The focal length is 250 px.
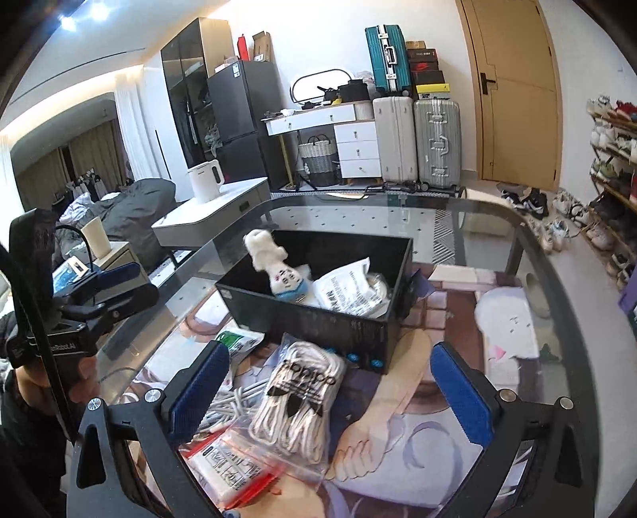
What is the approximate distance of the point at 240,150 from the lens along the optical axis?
2.131 meters

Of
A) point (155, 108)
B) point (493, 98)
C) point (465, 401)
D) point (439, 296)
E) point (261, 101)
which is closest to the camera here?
point (465, 401)

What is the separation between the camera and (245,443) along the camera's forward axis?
146 mm

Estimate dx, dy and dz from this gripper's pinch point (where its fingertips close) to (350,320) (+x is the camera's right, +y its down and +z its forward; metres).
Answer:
(0.014, -0.004, 0.046)

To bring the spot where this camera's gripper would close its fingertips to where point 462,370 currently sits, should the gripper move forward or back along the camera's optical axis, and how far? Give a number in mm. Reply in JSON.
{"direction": "back", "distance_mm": 50}

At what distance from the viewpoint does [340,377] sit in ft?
0.630

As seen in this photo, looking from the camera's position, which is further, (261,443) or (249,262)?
(249,262)

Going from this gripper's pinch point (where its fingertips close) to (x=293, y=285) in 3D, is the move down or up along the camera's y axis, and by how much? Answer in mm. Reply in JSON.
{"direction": "up", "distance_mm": 27}

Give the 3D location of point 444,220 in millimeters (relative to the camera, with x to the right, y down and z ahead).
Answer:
(230, -112, 447)

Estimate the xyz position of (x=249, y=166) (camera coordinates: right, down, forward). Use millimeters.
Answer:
(-817, -1107, 2206)

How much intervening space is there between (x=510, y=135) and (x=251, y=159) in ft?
8.260

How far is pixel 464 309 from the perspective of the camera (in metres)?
0.250

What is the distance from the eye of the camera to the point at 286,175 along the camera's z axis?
2371 millimetres

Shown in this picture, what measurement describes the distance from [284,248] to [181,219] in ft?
3.562

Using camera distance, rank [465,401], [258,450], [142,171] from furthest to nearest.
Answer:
1. [142,171]
2. [258,450]
3. [465,401]

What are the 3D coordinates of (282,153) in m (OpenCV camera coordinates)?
(-0.493, -1.252, 2.236)

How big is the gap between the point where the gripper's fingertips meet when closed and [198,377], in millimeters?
73

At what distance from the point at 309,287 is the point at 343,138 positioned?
74.91 inches

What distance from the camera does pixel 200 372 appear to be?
0.078 m

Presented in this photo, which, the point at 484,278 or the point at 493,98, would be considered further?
the point at 493,98

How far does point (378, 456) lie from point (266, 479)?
3.40 inches

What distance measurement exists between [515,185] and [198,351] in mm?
2633

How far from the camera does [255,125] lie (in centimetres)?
190.1

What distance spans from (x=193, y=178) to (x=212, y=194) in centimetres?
15.4

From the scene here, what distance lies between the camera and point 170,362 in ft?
0.808

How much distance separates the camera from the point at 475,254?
336 mm

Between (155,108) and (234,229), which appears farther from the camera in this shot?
(155,108)
